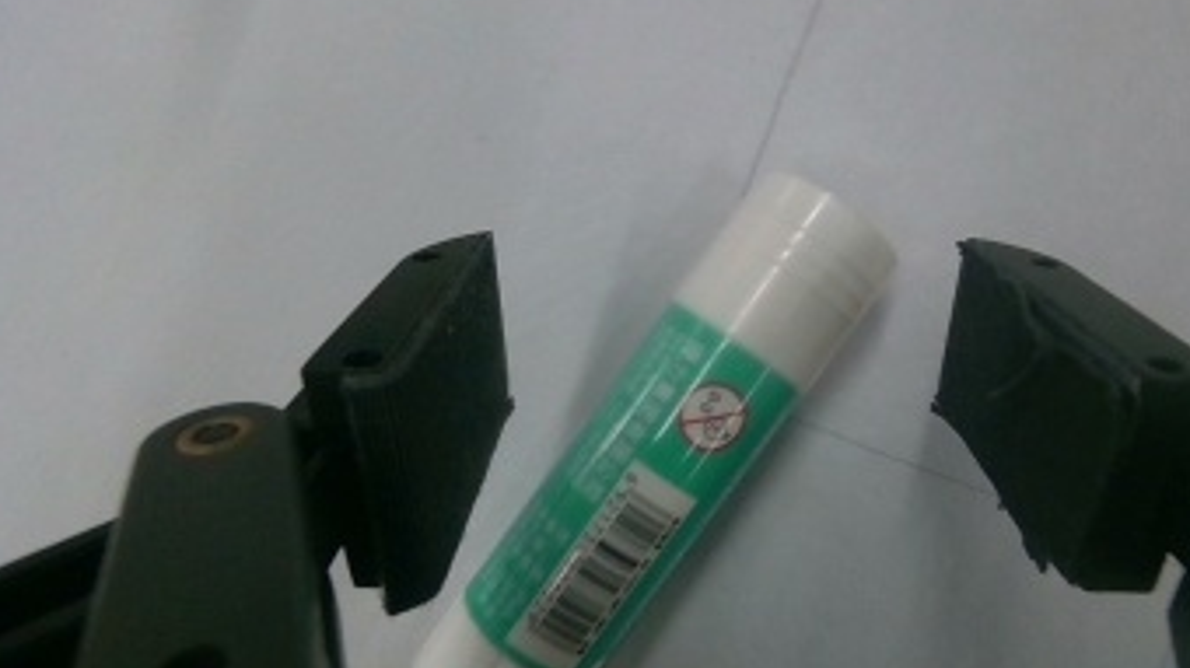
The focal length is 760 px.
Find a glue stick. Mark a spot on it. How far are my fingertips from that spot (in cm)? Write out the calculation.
Where the fingertips would meet: at (709, 330), depth ≈ 10.8 cm
Glue stick: at (663, 477), depth ≈ 10.9 cm
Ahead = object depth − fingertip depth = 10.9 − 10.8 = 0.1 cm
Right of the fingertips ≈ -0.6 cm
Down from the fingertips ≈ 2.1 cm
Straight-line distance = √(ahead² + right² + down²) = √(0.1² + (-0.6)² + 2.1²) = 2.2 cm
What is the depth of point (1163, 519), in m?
0.079
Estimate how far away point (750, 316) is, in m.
0.108
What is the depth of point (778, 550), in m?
0.130
